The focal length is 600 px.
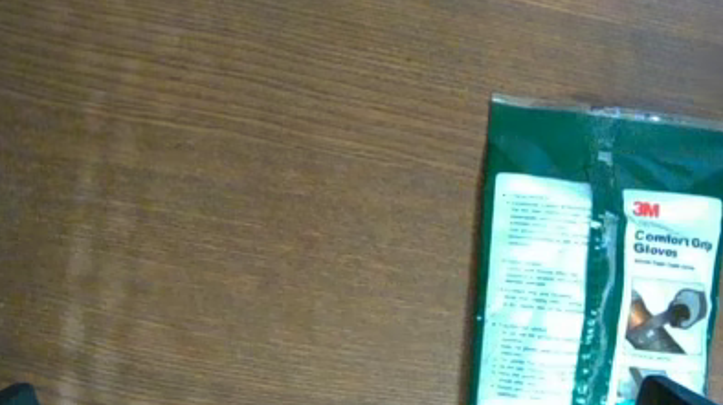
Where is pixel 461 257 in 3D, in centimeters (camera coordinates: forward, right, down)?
(32.9, 5.5, 3.0)

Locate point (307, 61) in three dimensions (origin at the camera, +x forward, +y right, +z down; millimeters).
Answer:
(324, -30, -77)

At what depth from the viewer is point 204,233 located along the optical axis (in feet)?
1.026

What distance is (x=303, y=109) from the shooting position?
322 millimetres

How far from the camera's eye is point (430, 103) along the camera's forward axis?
33.1cm

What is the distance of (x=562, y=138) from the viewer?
0.335 meters

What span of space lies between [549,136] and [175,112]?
20.5 cm

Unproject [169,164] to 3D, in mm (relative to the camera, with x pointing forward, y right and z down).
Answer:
(312, -101, -20)

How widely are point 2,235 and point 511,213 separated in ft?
0.878

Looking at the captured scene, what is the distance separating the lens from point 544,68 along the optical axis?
0.340 m

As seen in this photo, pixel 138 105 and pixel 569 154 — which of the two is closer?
pixel 138 105

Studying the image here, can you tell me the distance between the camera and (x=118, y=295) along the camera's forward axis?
1.004 feet

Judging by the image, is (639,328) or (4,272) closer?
(4,272)

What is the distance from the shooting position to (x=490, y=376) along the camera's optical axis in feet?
1.053

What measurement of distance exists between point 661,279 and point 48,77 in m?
0.343

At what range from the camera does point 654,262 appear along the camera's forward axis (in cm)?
32.4

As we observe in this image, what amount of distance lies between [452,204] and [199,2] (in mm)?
176

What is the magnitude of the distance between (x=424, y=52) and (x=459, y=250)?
111mm

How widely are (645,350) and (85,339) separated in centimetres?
29.5

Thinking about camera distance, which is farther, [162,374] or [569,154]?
[569,154]

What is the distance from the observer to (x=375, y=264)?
32.3 cm
